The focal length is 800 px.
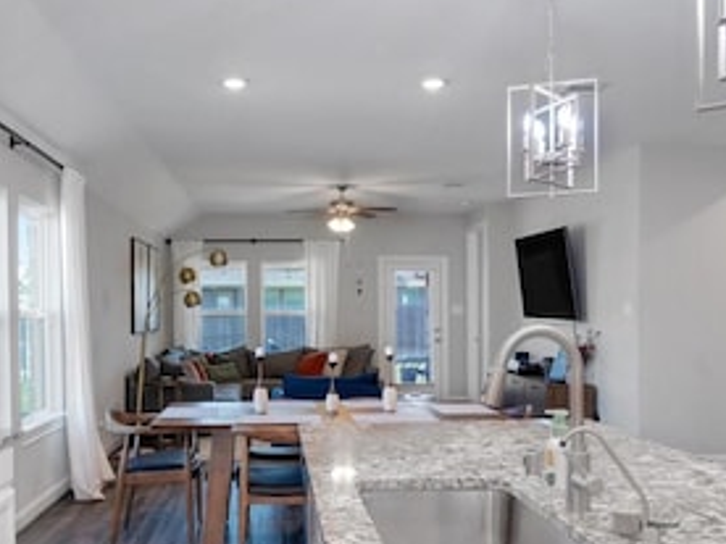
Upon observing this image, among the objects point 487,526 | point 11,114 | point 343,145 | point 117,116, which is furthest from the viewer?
point 343,145

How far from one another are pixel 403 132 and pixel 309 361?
4.44m

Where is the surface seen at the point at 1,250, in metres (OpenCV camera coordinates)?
(-2.11, -0.12, 4.56)

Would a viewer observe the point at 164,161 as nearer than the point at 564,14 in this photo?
No

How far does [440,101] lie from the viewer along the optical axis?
5.14 meters

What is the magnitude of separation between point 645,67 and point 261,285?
22.7 ft

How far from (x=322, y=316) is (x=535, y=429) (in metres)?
7.85

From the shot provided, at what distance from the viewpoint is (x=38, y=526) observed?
4.66 metres

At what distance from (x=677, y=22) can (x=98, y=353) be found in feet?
15.9

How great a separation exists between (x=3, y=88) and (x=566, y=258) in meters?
5.42

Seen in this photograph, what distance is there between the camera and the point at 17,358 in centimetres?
467

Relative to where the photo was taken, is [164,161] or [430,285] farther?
[430,285]

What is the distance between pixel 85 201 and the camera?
6139mm

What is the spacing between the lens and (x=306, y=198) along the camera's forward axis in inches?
360

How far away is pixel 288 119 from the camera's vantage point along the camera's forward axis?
18.0 feet

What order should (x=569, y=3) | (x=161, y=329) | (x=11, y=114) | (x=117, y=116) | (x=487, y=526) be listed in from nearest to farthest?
(x=487, y=526)
(x=569, y=3)
(x=11, y=114)
(x=117, y=116)
(x=161, y=329)

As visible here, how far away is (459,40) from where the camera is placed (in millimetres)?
3986

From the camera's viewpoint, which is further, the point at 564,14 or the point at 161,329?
the point at 161,329

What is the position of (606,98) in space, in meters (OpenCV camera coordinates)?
(1.52, -1.08, 5.24)

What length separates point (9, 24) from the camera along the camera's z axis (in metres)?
3.35

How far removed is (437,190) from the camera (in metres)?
8.77

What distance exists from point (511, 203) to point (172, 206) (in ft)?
13.1

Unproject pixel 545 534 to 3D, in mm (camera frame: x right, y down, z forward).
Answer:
(381, 556, 1679)
